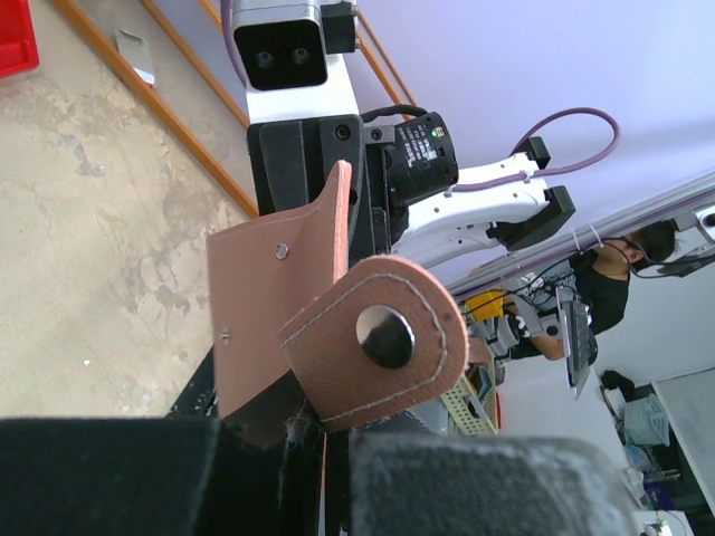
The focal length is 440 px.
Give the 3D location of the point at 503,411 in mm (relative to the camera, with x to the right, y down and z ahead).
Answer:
(1087, 1083, 3357)

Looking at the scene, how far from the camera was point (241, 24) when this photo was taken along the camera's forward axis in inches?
7.70

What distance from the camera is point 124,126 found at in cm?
56.6

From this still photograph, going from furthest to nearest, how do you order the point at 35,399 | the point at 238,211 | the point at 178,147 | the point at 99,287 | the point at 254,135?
the point at 238,211, the point at 178,147, the point at 99,287, the point at 35,399, the point at 254,135

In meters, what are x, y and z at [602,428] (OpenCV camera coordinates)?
(1.570, 1.025, 2.818)

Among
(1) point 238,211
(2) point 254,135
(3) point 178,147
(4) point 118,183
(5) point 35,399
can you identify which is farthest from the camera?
(1) point 238,211

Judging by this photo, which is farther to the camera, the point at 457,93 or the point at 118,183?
the point at 457,93

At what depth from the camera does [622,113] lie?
28.09 inches

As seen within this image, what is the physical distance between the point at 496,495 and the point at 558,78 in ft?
2.63

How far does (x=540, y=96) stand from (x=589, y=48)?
9.4 centimetres

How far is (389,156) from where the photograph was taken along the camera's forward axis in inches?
11.76

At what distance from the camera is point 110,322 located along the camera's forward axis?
1.468 feet

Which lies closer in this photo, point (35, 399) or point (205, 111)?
point (35, 399)

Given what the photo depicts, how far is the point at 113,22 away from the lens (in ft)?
2.03

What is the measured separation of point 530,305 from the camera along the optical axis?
94.8 cm

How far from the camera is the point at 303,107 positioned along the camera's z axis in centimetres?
22.2

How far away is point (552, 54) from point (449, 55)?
0.16 meters

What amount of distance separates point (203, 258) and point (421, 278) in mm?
563

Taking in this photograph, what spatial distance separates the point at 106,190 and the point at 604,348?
10.646 feet

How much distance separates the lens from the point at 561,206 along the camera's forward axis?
1.460 ft

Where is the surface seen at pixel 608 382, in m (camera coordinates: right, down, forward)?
(1.746, 0.788, 3.066)

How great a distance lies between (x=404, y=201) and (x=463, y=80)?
505 mm

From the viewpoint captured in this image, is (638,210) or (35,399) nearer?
(35,399)
